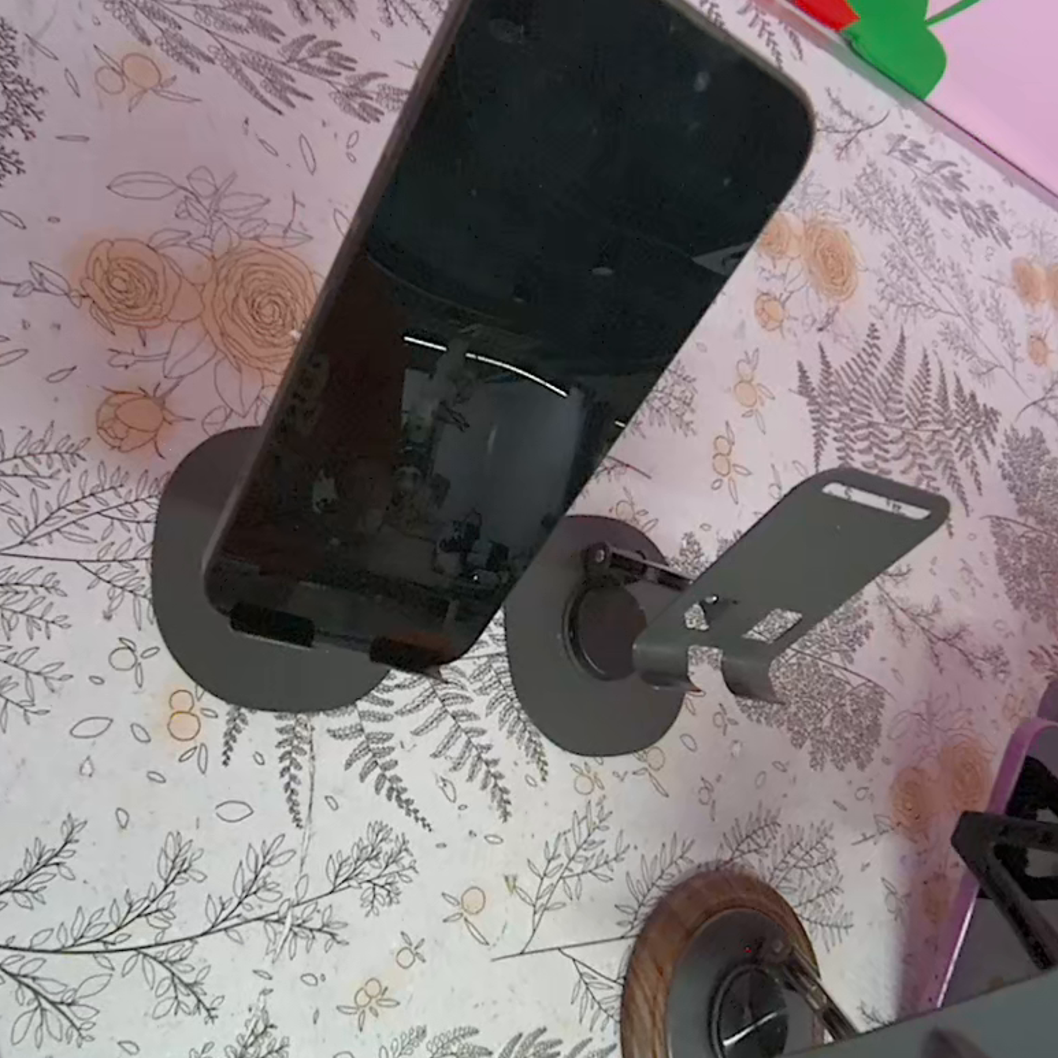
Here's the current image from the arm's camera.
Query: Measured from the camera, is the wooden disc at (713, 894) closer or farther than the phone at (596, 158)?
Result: Farther
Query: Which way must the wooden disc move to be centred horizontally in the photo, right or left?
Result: Left
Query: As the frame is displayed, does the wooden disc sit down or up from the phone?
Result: Down
